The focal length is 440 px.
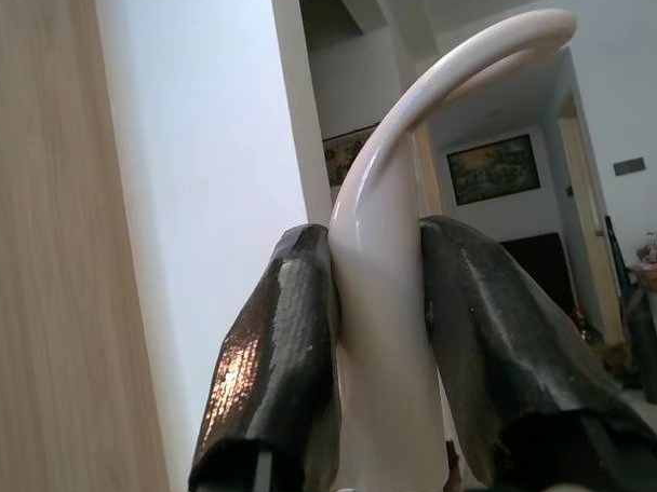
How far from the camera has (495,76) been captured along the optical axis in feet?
0.236

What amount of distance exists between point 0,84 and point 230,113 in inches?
16.83

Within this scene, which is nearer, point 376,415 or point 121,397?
point 376,415

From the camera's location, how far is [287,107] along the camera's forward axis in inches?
34.44

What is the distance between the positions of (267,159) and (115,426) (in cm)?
62.4

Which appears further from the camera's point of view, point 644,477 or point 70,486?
point 70,486

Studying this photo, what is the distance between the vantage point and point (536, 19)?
0.229 feet

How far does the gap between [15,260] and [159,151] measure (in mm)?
361

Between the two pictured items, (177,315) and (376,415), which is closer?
(376,415)

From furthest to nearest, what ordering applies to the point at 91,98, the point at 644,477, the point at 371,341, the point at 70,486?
the point at 91,98, the point at 70,486, the point at 371,341, the point at 644,477

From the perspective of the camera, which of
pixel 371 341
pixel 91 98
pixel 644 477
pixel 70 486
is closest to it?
pixel 644 477

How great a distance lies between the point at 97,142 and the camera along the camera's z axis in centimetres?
99.0

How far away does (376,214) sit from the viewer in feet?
0.263

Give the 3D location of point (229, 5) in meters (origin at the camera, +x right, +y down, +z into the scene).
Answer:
(-0.211, -0.513, 0.924)

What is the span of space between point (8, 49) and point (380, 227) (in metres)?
1.068

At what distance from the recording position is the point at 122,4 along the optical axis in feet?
3.410

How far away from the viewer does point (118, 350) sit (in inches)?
36.70

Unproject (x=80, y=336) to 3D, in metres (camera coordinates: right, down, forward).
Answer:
(-0.490, 0.178, 0.867)

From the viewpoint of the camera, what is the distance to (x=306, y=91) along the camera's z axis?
0.974 meters

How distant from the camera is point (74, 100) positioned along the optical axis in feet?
3.135

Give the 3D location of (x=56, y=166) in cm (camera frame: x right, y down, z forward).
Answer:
(-55.6, -16.3, 89.3)

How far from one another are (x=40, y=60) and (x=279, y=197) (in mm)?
577

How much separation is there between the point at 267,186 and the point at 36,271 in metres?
0.462
